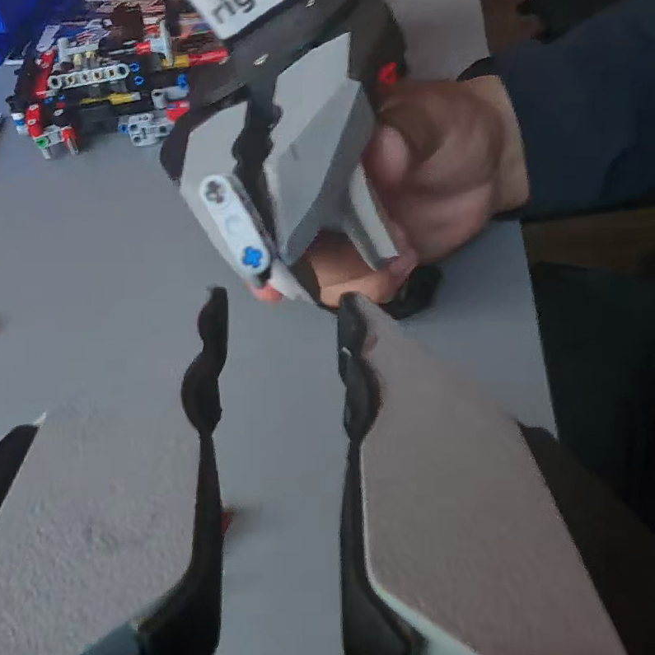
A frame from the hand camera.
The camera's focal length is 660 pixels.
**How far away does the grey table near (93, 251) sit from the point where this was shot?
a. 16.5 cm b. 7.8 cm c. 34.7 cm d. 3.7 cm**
c. 34.7 cm

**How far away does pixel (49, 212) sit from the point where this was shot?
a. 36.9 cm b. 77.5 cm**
a. 36.9 cm

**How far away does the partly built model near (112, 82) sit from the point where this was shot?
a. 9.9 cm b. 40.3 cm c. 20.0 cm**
b. 40.3 cm

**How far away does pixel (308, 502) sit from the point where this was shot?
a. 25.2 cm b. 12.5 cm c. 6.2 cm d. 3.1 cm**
a. 25.2 cm

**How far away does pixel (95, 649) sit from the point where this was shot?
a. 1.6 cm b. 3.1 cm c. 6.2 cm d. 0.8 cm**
c. 6.2 cm

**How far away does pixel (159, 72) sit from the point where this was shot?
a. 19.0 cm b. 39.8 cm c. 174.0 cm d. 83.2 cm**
b. 39.8 cm

